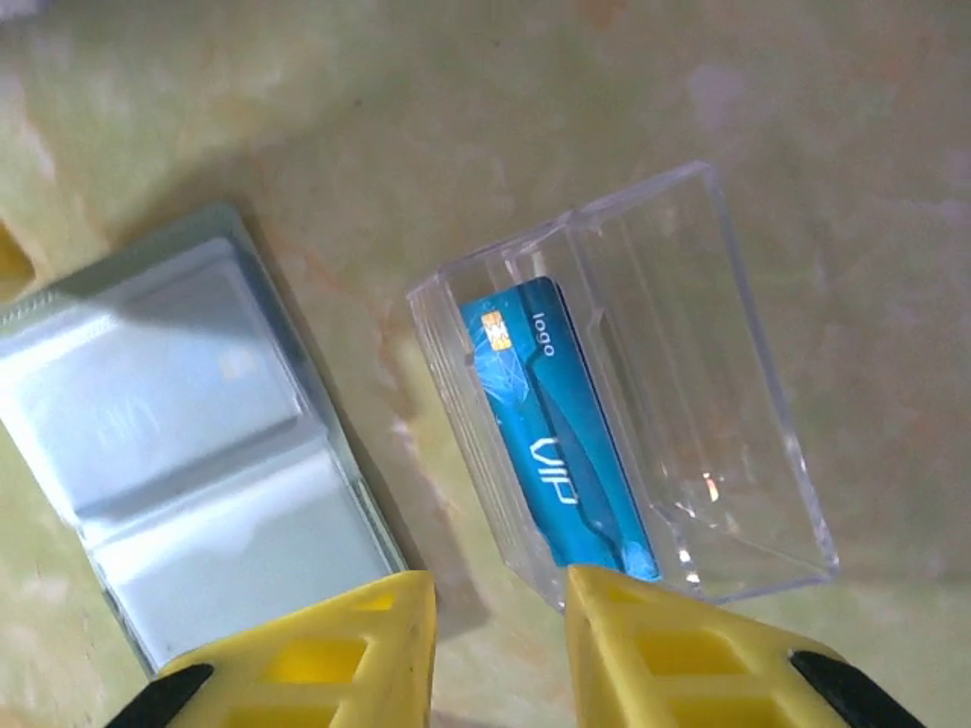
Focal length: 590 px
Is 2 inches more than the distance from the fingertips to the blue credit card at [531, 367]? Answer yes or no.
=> No.
